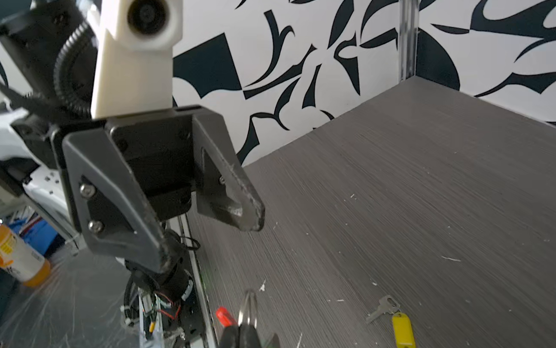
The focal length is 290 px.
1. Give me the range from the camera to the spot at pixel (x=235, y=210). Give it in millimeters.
173
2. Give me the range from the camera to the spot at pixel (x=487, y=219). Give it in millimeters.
509
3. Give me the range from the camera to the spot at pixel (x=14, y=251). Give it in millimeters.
561
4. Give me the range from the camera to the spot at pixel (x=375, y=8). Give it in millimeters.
781
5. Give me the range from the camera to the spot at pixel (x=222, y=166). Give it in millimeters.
168
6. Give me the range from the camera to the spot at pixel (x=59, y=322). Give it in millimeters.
527
